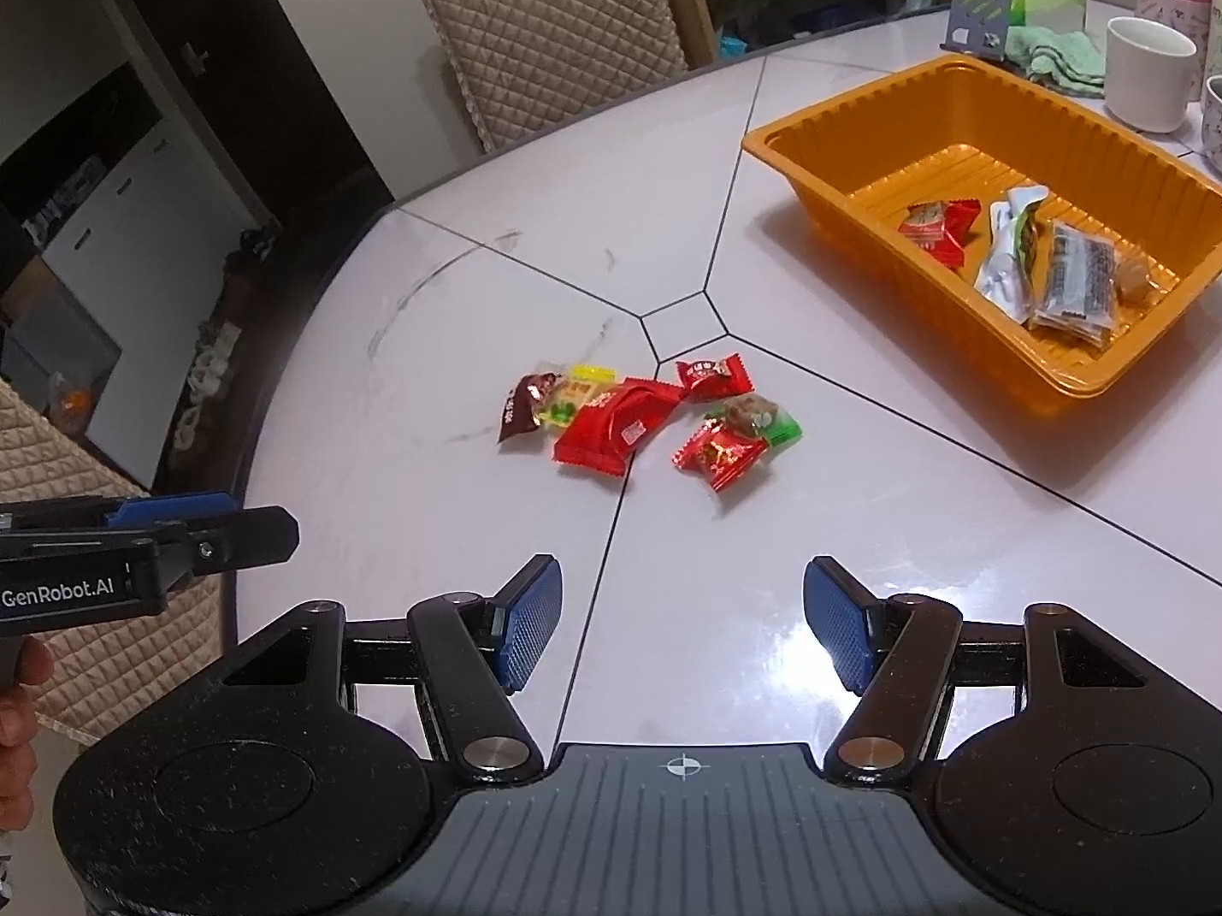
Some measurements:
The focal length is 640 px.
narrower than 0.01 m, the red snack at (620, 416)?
No.
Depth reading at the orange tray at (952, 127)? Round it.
0.43 m.
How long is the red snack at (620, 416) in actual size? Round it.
0.06 m.
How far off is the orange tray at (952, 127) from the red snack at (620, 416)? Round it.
0.35 m.
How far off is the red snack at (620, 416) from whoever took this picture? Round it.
0.33 m.
